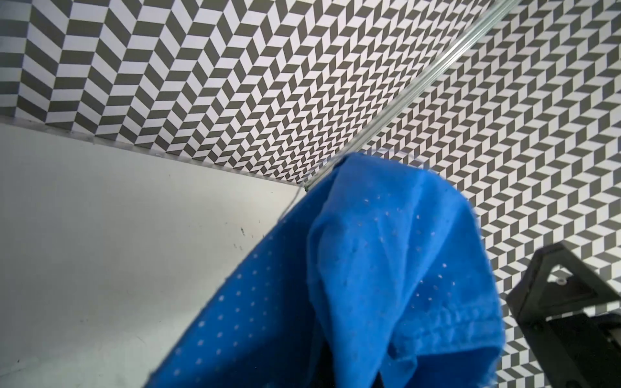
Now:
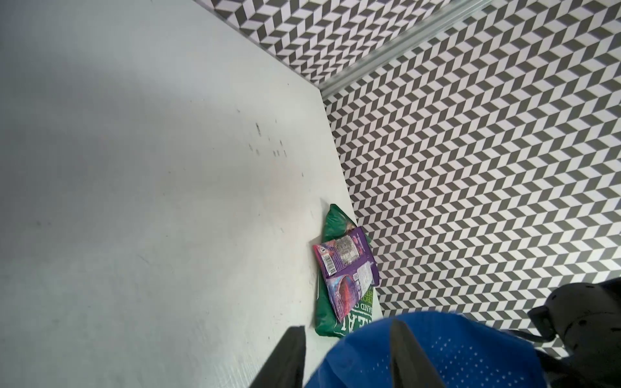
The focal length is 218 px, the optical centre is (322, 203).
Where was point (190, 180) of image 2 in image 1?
[181, 279]
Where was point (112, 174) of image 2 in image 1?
[128, 283]
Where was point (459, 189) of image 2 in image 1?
hidden
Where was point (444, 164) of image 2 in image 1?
hidden
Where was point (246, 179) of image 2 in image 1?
[228, 271]
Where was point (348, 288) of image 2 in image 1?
hidden
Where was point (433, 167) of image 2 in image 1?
hidden
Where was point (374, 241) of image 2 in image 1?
hidden
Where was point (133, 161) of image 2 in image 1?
[143, 272]
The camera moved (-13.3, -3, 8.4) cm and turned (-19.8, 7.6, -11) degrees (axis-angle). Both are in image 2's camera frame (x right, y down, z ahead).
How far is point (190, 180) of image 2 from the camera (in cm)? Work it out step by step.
Match in image 1: (181, 279)
Lens distortion: small
With the camera's turn undone = (181, 279) rotated by (19.8, -7.6, 11) degrees = (137, 172)
Disparity in x = 137 - 190 = -53 px
Pixels from centre = 137 - 322 = -185 px
Depth = (focal length · move right - pixels from centre · move ahead) / disparity = (218 · (-13.3) - (-185) · 8.4) / (-53) = (-2899.4 - (-1554)) / (-53) = -1345.4 / (-53) = 25.4 cm
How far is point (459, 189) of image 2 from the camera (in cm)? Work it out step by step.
Match in image 1: hidden, so can't triangulate
Depth by eye ≈ 60.6 cm
